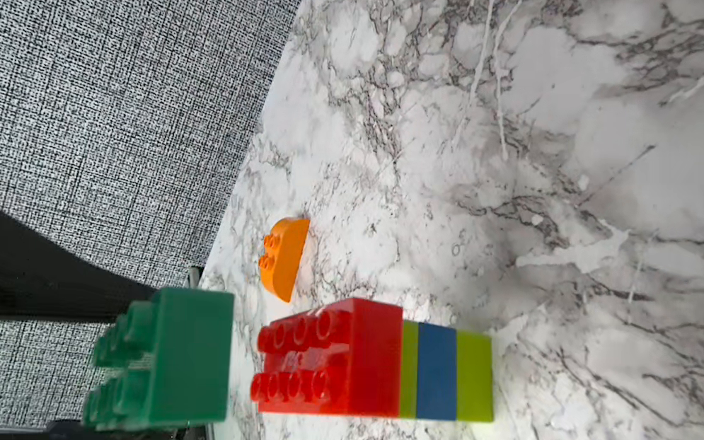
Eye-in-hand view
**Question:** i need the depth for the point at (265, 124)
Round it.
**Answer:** 23 inches

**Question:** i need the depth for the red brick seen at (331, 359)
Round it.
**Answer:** 6 inches

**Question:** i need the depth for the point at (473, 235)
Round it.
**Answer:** 9 inches

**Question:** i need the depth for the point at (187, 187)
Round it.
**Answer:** 28 inches

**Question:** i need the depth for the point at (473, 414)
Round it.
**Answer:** 7 inches

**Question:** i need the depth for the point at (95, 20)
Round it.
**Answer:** 23 inches

